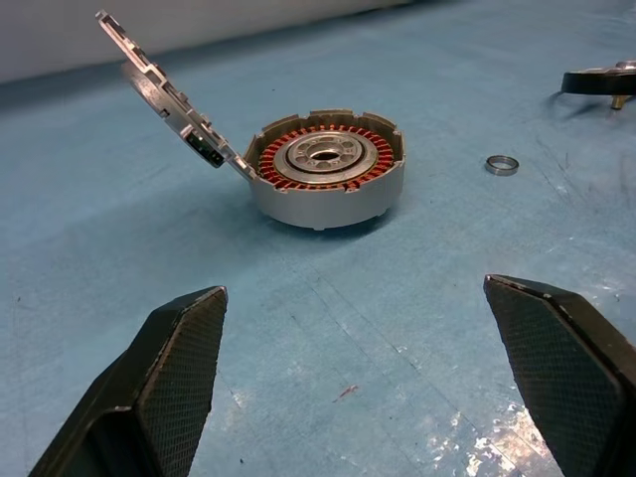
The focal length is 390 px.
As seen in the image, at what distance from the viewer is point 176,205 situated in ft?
0.78

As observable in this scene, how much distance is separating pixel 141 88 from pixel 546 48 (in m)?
0.41

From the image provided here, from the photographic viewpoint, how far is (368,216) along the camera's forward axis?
20.6 cm

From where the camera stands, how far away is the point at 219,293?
10.0 centimetres

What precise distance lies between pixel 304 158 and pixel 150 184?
0.11 m

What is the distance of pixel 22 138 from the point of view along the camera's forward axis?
0.30 metres

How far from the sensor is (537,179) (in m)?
0.24

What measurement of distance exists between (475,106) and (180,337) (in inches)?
12.13

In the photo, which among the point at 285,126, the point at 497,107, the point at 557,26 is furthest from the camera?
the point at 557,26

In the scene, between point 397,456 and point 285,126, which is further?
point 285,126

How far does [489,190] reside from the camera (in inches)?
9.19

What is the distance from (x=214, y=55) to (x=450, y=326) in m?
0.38

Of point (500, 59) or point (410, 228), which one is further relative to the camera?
point (500, 59)

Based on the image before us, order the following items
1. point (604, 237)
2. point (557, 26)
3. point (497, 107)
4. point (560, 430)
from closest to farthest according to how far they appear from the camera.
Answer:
point (560, 430) < point (604, 237) < point (497, 107) < point (557, 26)

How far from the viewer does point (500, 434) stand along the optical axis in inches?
5.37

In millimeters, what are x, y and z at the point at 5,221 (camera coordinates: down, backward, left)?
(-12, -232, 189)

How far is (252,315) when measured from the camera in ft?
0.58

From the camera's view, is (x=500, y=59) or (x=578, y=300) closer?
(x=578, y=300)

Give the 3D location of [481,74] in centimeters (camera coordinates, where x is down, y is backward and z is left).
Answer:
(-15.4, -35.7, -14.9)

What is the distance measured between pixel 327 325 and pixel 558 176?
179mm

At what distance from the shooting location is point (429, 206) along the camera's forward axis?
225 millimetres

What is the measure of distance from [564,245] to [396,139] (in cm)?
10.6

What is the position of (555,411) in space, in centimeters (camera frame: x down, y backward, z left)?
(3.4, -7.7, -4.7)
